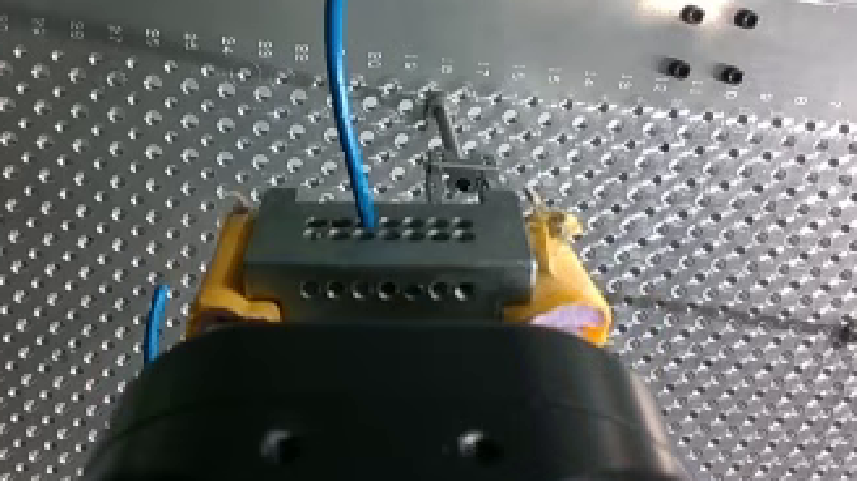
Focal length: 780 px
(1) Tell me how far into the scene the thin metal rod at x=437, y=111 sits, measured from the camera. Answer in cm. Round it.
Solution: 43cm.
